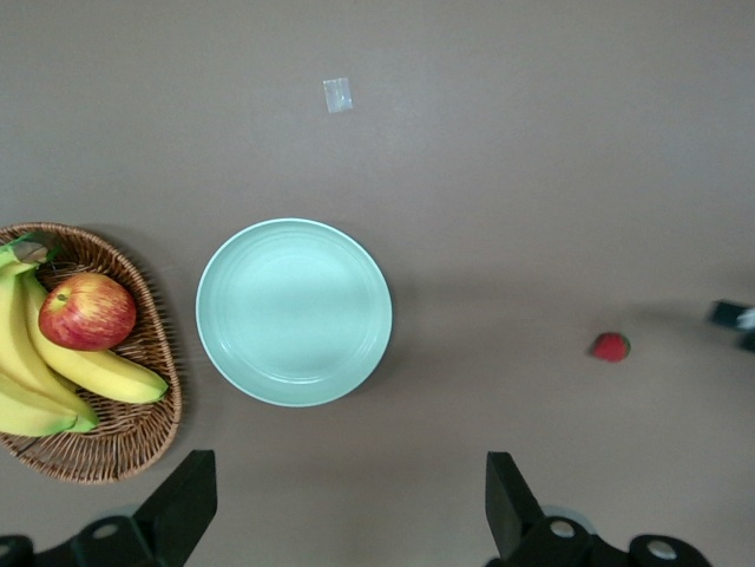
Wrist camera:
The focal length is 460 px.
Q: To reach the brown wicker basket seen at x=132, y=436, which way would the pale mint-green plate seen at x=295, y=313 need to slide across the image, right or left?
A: left
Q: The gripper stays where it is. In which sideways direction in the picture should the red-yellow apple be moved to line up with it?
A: right
